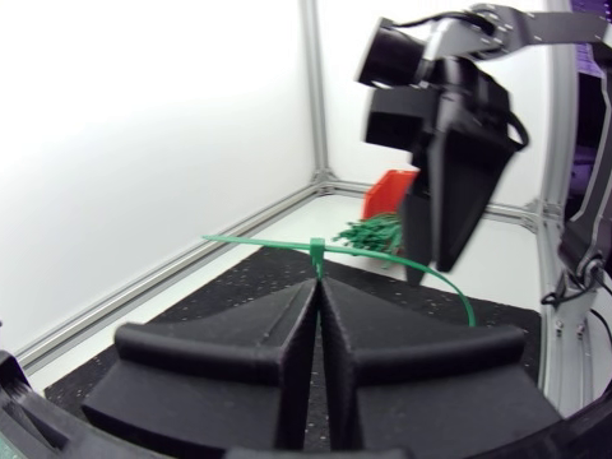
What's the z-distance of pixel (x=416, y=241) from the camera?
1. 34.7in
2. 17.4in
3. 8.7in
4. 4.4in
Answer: 3
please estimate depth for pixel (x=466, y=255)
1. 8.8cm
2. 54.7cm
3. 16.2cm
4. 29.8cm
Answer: 2
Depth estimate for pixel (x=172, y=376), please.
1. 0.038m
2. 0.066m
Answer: 1
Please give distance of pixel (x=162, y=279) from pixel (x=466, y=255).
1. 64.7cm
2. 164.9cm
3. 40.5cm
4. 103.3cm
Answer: 1
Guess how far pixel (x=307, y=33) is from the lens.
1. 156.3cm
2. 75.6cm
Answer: 2
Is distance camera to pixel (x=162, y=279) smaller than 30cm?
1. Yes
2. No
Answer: 2
